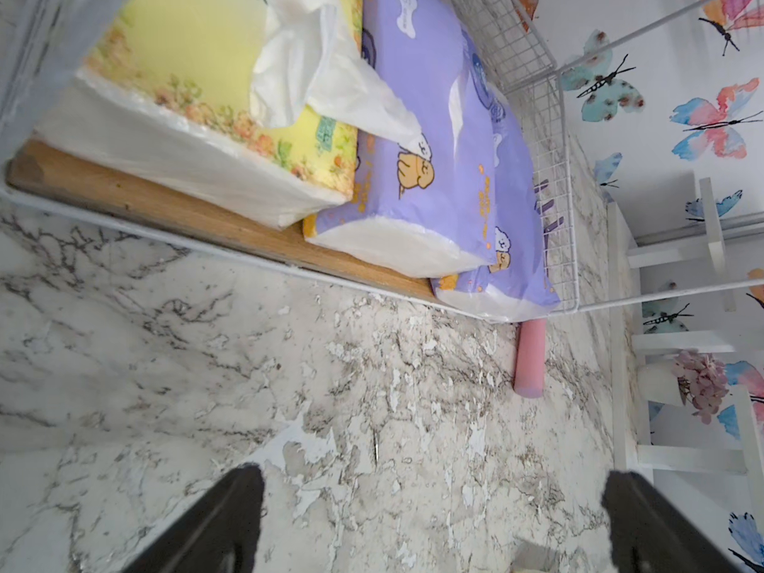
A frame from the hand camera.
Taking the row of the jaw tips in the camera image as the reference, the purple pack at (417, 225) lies above it.
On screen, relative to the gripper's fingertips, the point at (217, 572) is lower.
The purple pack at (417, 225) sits 18 centimetres from the camera.
